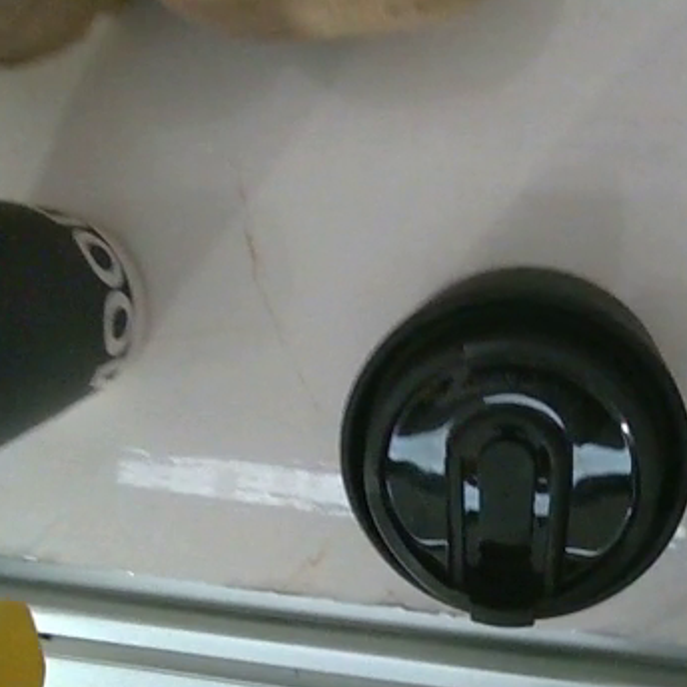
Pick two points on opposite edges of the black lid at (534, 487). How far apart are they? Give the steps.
Real span ≈ 8.5 cm
Opposite edges: (440, 299), (592, 604)
Apparent span = √((592 - 440)² + (604 - 299)²) = 341 px
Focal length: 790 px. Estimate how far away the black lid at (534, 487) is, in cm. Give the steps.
Distance from the camera = focal length · real span / apparent span = 790 · 8.5 / 341 = 19.7 cm
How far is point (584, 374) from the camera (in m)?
0.184
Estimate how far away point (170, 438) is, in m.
0.270
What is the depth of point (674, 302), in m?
0.231
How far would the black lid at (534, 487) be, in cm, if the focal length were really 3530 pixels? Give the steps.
Distance from the camera = focal length · real span / apparent span = 3530 · 8.5 / 341 = 88.0 cm
